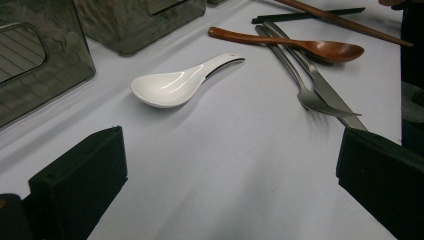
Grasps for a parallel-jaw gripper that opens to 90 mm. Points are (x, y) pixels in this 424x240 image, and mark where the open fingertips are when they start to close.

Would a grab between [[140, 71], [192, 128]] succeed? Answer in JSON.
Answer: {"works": true}

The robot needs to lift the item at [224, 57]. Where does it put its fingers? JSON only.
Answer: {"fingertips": [[185, 66], [218, 97]]}

